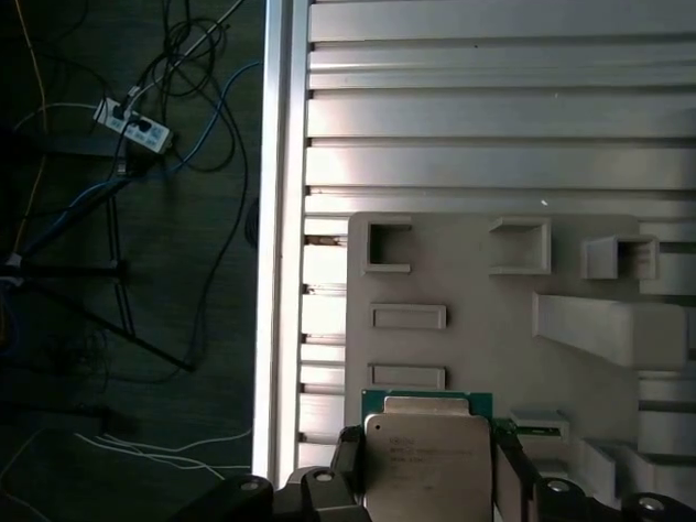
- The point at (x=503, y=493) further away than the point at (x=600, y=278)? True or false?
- false
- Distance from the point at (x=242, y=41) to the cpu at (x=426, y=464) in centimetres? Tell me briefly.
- Somewhere around 135.6 centimetres.
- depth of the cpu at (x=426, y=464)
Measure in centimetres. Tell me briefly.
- 13.7 centimetres or so.
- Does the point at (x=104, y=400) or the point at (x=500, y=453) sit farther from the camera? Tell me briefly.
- The more distant is the point at (x=104, y=400).
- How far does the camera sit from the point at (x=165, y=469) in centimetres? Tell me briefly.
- Maybe 124.7 centimetres.
